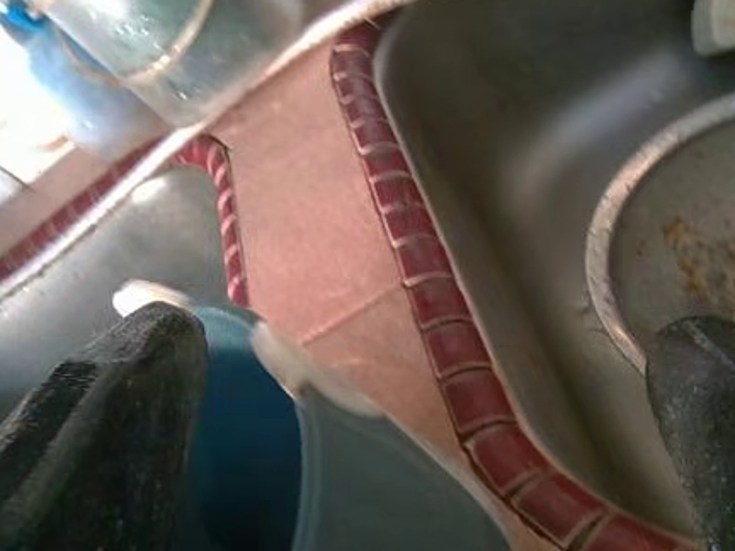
Where along the depth axis is the spot at x=244, y=295, counting from the camera?
A: 15.7 cm
B: 28.3 cm
B: 28.3 cm
Of the spot at x=713, y=187 and the spot at x=703, y=340, which is a longer way from the camera?
A: the spot at x=713, y=187
B: the spot at x=703, y=340
A: the spot at x=713, y=187
By what amount is the spot at x=643, y=313 deeper than the spot at x=101, y=541?
A: 23.9 cm
B: 12.9 cm
A: 23.9 cm
Depth reading at the spot at x=364, y=453?
A: 15.2 cm
B: 10.7 cm
B: 10.7 cm
In this picture, how far from the camera is the spot at x=727, y=490?
A: 8.1 cm
B: 15.5 cm
A: 8.1 cm
